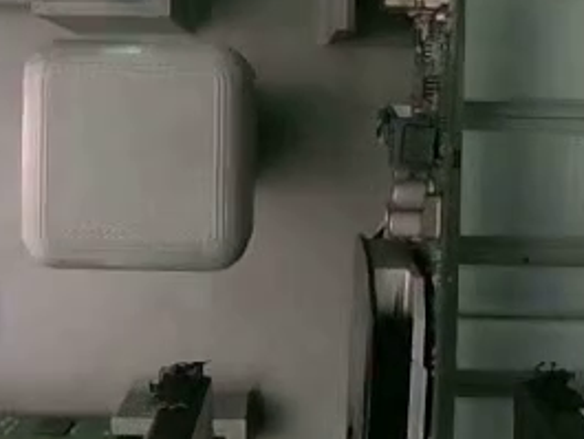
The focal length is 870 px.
[INFO] farther from viewpoint the surface at <366, 338> vs the grey parts tray seen at <274, 332>: The grey parts tray seen at <274, 332>
[INFO] the surface at <212, 177>-to-gpu seen at <402, 354> depth gap: 6.8 cm
[INFO] camera depth of the surface at <252, 320>: 25.4 cm
[INFO] the surface at <283, 135> vs the surface at <120, 54> depth delta: 14.0 cm
[INFO] Euclidean the grey parts tray seen at <274, 332>–the gpu seen at <402, 354>: 8.2 cm
[INFO] depth reading for the surface at <437, 334>: 17.7 cm
[INFO] dist the surface at <120, 54> to the surface at <437, 334>: 9.6 cm
